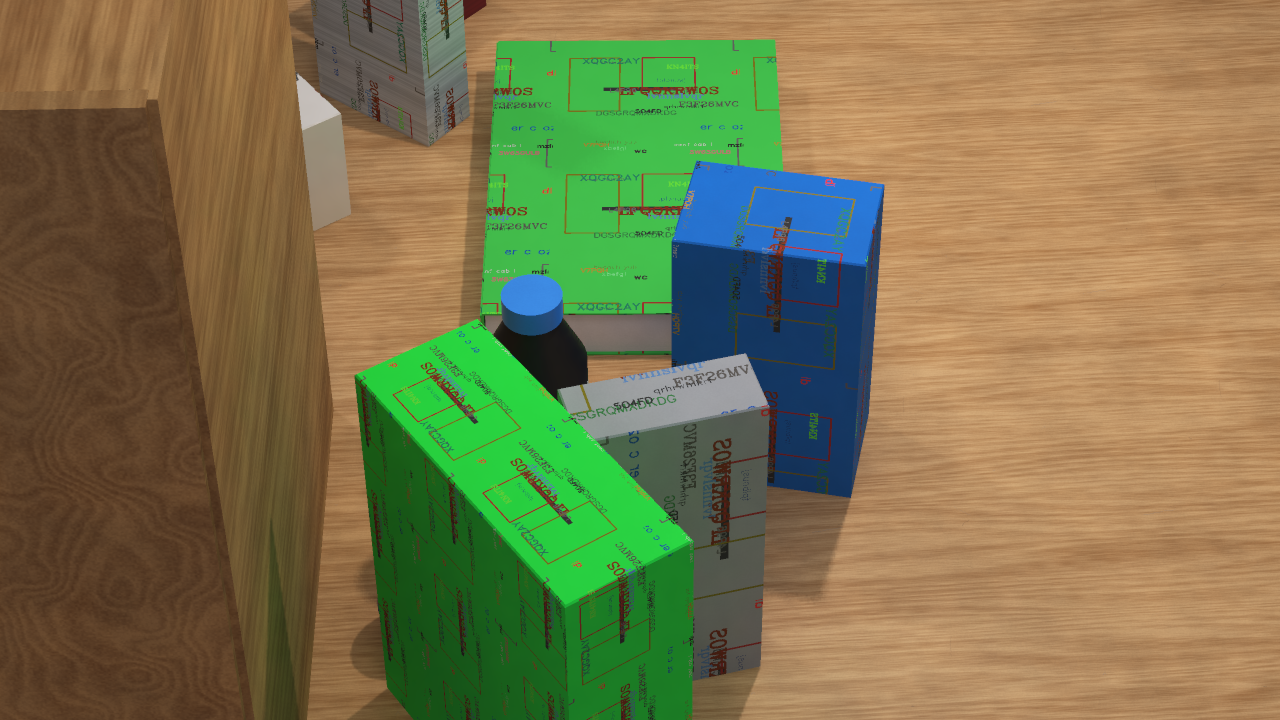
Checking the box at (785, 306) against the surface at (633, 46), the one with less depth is the box at (785, 306).
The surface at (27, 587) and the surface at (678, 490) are 1 foot apart.
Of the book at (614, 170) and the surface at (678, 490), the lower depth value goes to the surface at (678, 490).
